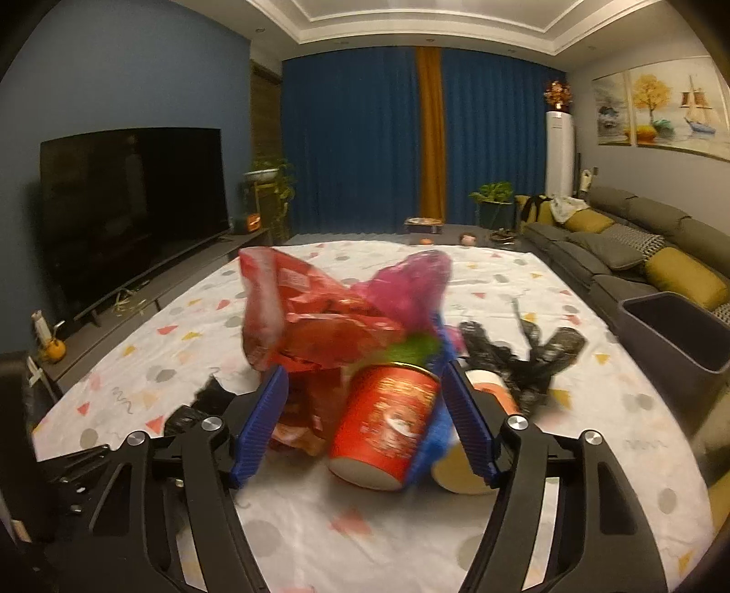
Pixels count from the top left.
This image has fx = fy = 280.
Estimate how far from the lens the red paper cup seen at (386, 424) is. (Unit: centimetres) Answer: About 16.7 centimetres from the camera.
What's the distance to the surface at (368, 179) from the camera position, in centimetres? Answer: The depth is 314.5 centimetres.
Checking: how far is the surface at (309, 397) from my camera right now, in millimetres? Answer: It's about 181 millimetres away.
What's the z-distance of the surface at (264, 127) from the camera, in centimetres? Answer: Maybe 259.1 centimetres.
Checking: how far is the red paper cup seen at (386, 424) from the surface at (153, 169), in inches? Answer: roughly 69.5 inches
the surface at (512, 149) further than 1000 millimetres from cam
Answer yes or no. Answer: yes
